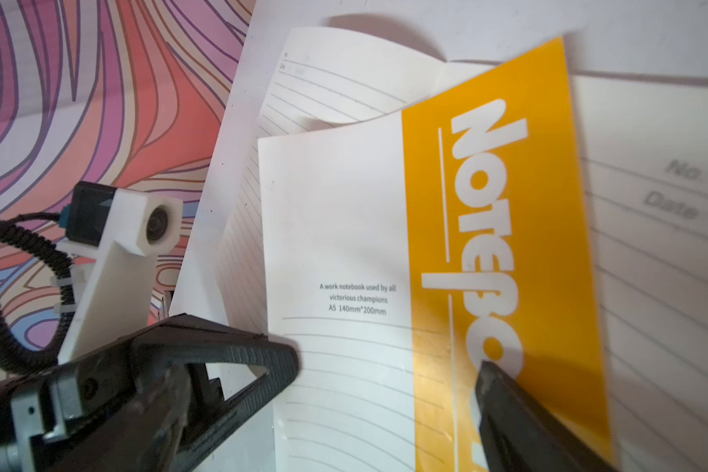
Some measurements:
In camera coordinates, the page seen at x=347, y=76 has a depth of 17.4 cm.
Measured from the fingertips, the notebook seen at x=674, y=148 is 11.1 cm away.
To line the gripper up with the page seen at x=347, y=76, it should move 0.5 cm right and 7.6 cm up.
